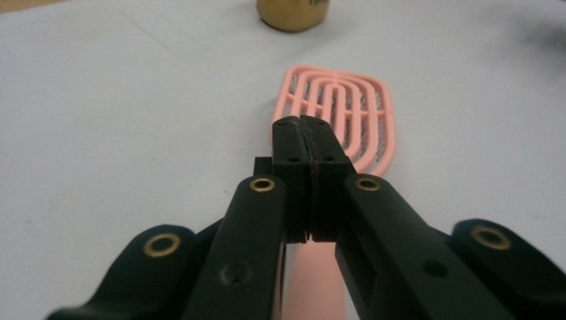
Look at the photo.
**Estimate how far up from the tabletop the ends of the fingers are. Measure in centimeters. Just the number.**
7.0

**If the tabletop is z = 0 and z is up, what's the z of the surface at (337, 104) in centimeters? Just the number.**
3.2

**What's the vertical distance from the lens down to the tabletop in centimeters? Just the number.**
14.9

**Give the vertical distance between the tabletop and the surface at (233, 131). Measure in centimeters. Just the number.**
0.0

